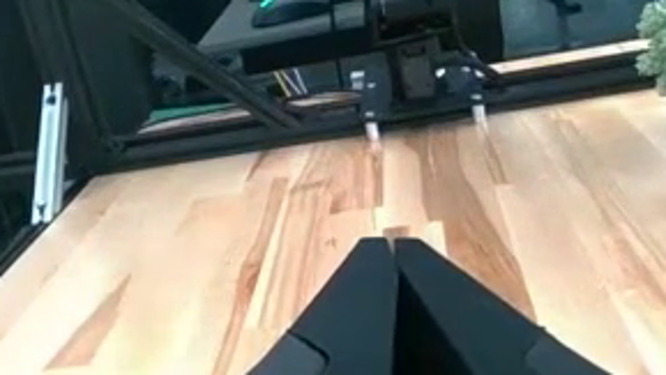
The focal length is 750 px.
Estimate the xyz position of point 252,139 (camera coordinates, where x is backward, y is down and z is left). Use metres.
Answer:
(-0.770, -0.051, 0.083)

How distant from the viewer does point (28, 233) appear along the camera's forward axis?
67.9 centimetres

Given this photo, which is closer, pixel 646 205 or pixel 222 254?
pixel 646 205

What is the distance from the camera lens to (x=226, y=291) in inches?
20.11

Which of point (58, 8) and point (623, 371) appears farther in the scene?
point (58, 8)

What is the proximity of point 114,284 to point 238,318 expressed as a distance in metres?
0.128

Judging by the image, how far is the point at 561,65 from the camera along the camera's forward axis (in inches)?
30.63

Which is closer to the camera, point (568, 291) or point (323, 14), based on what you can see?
point (568, 291)

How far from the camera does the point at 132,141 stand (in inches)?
32.17

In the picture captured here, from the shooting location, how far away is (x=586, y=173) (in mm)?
569

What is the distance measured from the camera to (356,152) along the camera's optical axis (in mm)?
704

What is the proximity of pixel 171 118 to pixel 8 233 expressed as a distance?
0.867ft

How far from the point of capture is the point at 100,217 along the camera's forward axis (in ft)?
2.234

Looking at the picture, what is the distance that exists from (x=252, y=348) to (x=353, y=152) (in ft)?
0.979

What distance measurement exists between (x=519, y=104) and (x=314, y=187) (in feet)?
0.770

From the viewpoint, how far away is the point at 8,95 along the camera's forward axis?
2698 mm

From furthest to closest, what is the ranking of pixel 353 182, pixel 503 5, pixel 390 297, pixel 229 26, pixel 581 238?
1. pixel 229 26
2. pixel 503 5
3. pixel 353 182
4. pixel 581 238
5. pixel 390 297

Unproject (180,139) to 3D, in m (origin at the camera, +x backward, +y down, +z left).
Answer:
(-0.801, -0.053, 0.163)

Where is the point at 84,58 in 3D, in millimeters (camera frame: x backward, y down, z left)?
(-762, -133, 257)

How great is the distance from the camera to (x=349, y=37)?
104.1cm

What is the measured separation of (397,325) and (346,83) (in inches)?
38.65

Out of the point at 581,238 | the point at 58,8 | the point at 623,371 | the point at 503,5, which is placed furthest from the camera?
the point at 503,5

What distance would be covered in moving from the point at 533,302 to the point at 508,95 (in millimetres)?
356
